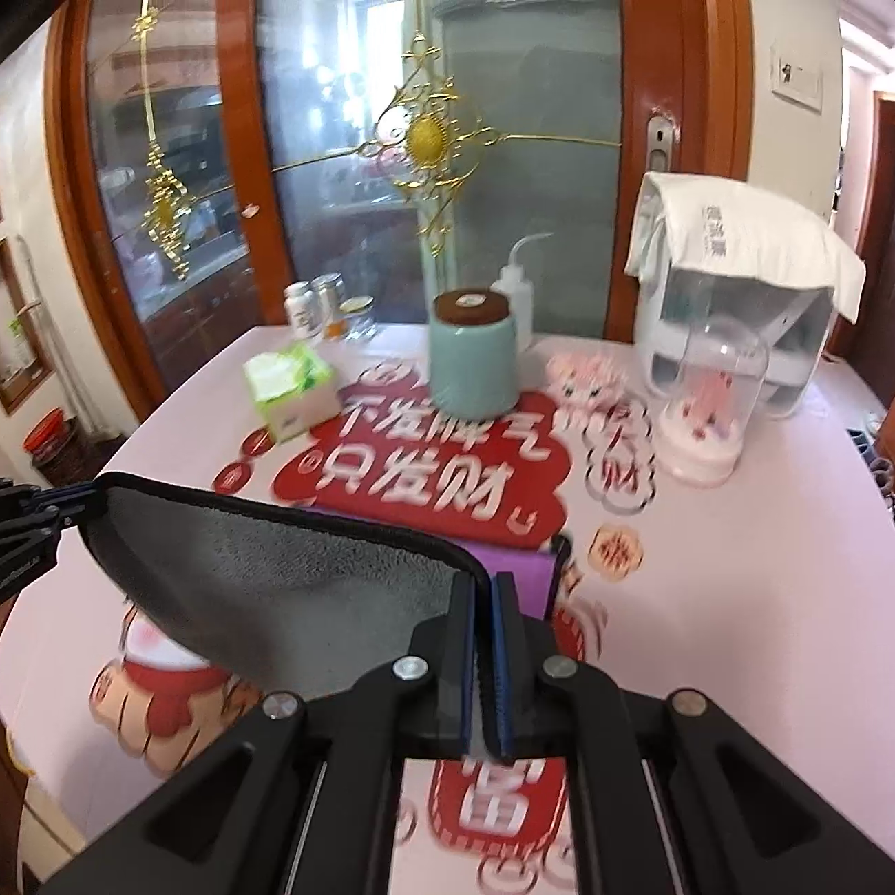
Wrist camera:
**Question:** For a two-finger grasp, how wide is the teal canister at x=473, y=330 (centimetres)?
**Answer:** 9.9 centimetres.

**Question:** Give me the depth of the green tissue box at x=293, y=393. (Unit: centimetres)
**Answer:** 47.2 centimetres.

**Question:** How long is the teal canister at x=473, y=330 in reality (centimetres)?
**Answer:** 15.4 centimetres.

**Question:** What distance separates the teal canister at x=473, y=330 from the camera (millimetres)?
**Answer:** 427 millimetres.

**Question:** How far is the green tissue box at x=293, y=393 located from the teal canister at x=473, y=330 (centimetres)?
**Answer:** 23.1 centimetres.

